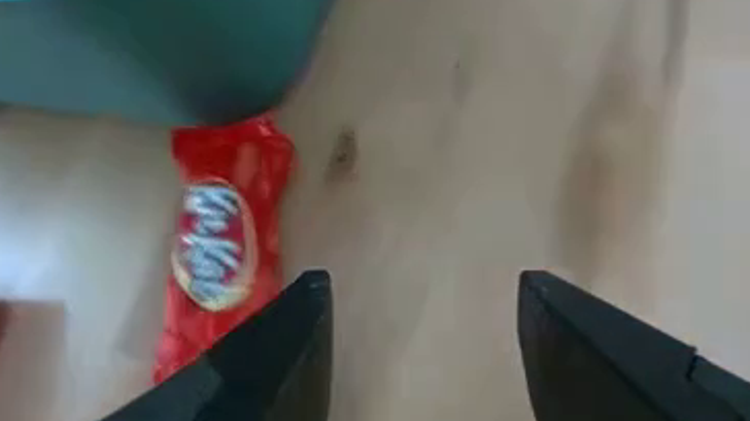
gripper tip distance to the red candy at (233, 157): 8.8cm
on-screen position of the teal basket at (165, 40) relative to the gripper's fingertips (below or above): above
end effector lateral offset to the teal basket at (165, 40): 5.7cm to the left
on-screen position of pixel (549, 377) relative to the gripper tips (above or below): below
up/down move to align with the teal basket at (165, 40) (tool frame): 3.3cm up
